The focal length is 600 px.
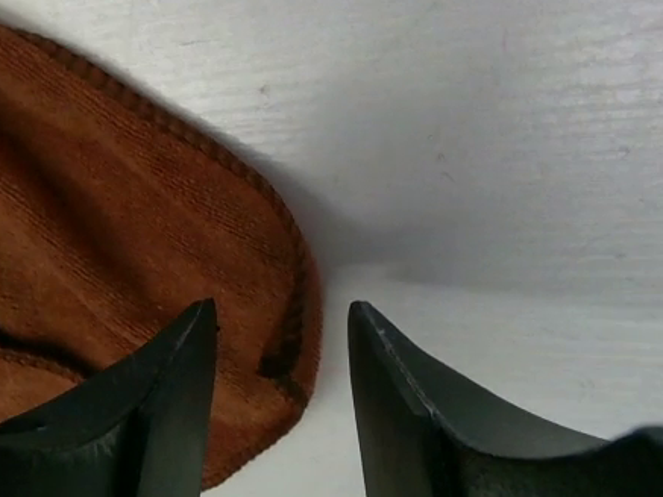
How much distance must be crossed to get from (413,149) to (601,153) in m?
0.041

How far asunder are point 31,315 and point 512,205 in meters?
0.151

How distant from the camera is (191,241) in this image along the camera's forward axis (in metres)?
0.164

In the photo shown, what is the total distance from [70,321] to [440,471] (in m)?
0.160

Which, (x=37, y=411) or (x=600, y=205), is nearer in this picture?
(x=37, y=411)

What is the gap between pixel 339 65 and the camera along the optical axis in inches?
5.33

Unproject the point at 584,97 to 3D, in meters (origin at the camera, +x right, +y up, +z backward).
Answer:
(0.053, 0.032, -0.129)

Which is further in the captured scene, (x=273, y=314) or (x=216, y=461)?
(x=216, y=461)

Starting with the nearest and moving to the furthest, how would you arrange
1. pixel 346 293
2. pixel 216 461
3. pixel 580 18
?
pixel 580 18, pixel 346 293, pixel 216 461

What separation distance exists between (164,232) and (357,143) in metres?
0.060

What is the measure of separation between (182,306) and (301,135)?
66mm

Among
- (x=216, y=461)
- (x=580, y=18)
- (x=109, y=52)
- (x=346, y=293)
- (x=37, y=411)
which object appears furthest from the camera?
(x=216, y=461)

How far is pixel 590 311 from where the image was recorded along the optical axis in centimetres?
15.6

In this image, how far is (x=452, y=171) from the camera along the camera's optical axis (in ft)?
0.471

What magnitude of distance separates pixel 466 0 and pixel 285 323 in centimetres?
9.6

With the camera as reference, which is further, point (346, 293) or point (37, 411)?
point (346, 293)

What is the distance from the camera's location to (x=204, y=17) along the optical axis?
135 millimetres

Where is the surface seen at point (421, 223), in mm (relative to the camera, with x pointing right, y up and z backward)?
(22, 6, -152)

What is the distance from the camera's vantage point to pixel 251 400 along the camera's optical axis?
192 millimetres

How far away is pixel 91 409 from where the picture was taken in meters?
0.078

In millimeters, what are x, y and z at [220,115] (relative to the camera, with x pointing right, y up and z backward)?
(-28, 33, -147)

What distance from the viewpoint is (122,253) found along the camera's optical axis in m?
0.169

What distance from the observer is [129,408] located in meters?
0.079
